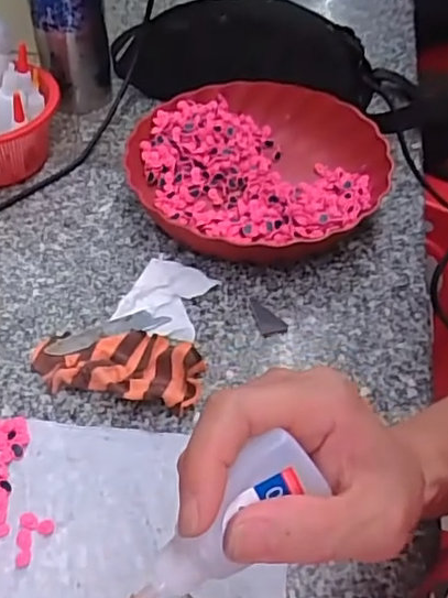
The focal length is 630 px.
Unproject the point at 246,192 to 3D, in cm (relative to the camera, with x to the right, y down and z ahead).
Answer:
(2.0, -10.4, 63.3)

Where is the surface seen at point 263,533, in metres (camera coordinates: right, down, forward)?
(0.012, 0.073, 0.192)

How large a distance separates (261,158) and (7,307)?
307 millimetres

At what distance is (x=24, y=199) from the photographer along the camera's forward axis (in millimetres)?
633

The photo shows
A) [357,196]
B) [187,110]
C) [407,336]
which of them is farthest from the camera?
[187,110]

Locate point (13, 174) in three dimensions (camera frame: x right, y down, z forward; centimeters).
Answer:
(-22.0, -12.9, 64.7)

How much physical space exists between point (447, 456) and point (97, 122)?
58.4 centimetres

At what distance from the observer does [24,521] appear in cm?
40.7

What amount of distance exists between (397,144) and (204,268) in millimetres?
278

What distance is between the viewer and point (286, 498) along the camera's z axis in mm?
201

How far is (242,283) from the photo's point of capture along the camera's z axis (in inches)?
22.46

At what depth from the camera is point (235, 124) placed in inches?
26.82

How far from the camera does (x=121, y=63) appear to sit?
765 millimetres

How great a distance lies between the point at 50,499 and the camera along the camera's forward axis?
1.381ft

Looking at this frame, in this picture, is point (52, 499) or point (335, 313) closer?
point (52, 499)

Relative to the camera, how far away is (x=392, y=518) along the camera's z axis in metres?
0.207

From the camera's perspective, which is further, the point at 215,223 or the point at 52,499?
the point at 215,223

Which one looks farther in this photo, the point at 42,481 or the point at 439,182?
the point at 439,182

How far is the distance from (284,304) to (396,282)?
0.342ft

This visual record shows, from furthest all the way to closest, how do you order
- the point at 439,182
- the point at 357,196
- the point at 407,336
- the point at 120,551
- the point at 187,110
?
the point at 439,182 → the point at 187,110 → the point at 357,196 → the point at 407,336 → the point at 120,551

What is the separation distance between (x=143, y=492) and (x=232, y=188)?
0.331 meters

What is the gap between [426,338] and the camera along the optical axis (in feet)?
1.768

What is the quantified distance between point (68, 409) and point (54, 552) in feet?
0.370
